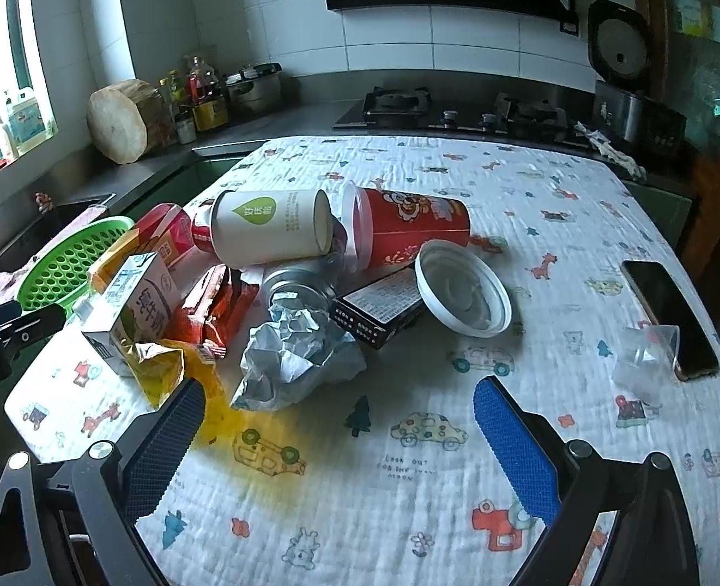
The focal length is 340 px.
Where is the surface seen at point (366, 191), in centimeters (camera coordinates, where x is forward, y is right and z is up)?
(29.0, 0.7, 9.0)

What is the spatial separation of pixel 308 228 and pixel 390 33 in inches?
45.63

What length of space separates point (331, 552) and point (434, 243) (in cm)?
24.2

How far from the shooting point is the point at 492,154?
1.873 feet

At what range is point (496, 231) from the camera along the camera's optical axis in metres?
0.371

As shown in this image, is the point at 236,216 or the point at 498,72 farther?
the point at 498,72

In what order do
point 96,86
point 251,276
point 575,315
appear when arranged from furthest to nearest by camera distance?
point 96,86 > point 251,276 > point 575,315

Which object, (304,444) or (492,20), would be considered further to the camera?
(492,20)

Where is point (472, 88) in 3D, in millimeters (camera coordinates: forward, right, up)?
(1022, 427, 744)

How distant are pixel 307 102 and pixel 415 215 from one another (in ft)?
3.810

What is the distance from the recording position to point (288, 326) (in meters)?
0.182

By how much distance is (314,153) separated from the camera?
63.0cm

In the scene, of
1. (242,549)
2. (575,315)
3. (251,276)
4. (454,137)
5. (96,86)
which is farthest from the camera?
(96,86)

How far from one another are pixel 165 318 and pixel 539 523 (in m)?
0.348

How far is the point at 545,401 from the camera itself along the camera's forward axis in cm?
21.1

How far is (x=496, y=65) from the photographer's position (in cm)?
94.6

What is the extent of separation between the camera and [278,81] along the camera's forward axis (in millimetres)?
1069

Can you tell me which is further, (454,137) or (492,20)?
(492,20)

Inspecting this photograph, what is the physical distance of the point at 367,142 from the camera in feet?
2.157

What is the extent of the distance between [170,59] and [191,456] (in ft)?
4.566

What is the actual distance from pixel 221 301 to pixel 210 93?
3.367ft

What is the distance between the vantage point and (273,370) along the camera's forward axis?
197 millimetres

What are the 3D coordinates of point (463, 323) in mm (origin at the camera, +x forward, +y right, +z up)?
(232, 74, -22)
